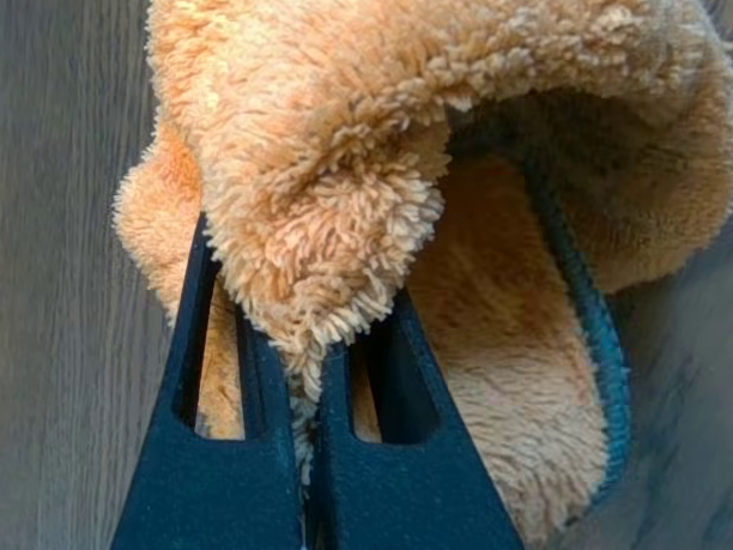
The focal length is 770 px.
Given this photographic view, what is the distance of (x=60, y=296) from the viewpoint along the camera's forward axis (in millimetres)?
298

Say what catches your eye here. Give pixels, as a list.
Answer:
- cloth [410,7]

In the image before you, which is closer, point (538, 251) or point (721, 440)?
point (538, 251)

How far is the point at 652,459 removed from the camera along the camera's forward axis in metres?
0.202

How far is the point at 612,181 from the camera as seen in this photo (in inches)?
6.09

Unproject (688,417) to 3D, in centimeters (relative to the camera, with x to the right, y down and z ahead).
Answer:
(7.2, 3.2, 19.5)

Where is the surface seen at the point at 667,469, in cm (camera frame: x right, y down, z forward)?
(6.9, 4.5, 20.1)

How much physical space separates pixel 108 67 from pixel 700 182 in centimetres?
18.1

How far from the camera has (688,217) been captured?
154 mm

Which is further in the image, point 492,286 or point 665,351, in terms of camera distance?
point 665,351

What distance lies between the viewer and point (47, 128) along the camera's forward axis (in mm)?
272

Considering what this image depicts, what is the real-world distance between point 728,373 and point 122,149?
0.609ft

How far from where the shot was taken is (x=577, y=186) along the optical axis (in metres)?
0.160

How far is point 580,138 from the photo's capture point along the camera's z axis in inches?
6.01

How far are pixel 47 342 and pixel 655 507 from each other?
0.763 feet

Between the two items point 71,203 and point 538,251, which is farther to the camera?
point 71,203

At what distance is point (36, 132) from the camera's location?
0.906ft

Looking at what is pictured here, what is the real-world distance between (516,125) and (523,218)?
20mm
